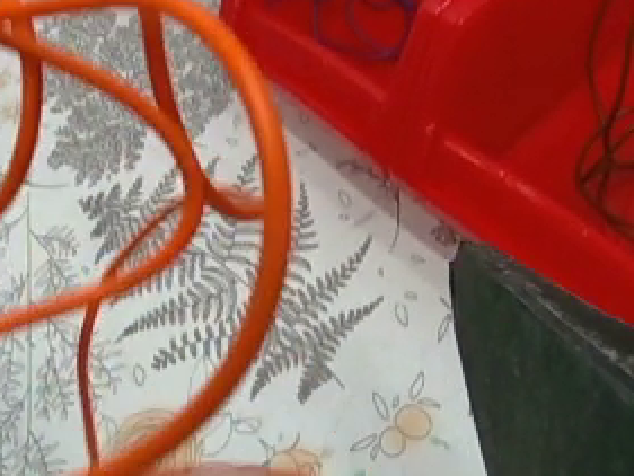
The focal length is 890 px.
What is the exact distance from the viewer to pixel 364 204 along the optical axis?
366 mm

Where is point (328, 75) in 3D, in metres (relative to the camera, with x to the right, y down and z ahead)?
(0.004, -0.065, 0.350)

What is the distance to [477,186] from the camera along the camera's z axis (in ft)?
1.00

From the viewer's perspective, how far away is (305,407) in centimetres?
32.6

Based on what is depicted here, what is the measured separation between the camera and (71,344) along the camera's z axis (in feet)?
1.21

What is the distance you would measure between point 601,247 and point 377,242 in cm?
10.0

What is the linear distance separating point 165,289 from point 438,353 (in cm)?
11.7

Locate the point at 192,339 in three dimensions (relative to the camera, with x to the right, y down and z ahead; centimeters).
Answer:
(-5.0, 4.0, 35.4)

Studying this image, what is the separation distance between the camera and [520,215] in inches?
11.59

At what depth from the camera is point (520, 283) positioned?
126 mm

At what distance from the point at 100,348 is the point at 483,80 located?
0.18 meters

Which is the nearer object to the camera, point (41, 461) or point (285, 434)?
point (285, 434)

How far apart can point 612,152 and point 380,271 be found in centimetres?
9.8

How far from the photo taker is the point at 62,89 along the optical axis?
462mm

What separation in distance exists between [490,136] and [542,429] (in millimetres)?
240

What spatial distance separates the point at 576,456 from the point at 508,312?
1.06 inches

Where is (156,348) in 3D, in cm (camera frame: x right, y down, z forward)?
(-6.5, 4.4, 35.6)

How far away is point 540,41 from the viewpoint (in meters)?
0.33

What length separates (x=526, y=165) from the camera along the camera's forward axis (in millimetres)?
350
